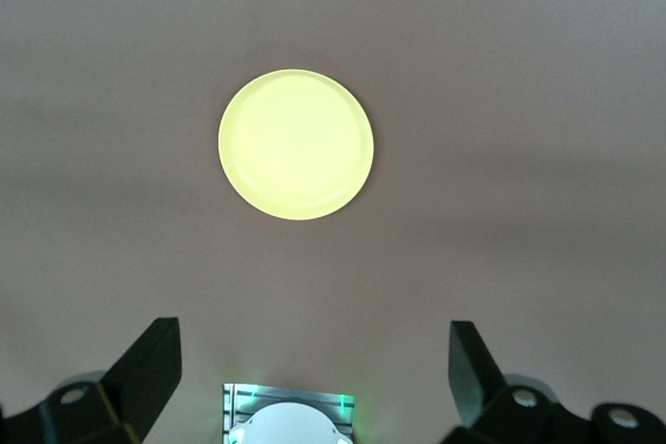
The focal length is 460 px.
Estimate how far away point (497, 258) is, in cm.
59.9
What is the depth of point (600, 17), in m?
0.511
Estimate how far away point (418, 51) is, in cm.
52.8
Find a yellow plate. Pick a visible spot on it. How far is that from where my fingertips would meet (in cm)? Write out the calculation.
Where the fingertips would meet: pixel (320, 332), depth: about 16.4 cm
Yellow plate: pixel (295, 137), depth: about 55.6 cm
Forward = object depth - fingertip depth = 55.6 - 16.4 = 39.2 cm
Right of the fingertips: about -5.5 cm
Down from the fingertips: about -9.4 cm
Distance = sqrt(forward^2 + right^2 + down^2) = sqrt(39.2^2 + (-5.5)^2 + (-9.4)^2) = 40.7 cm
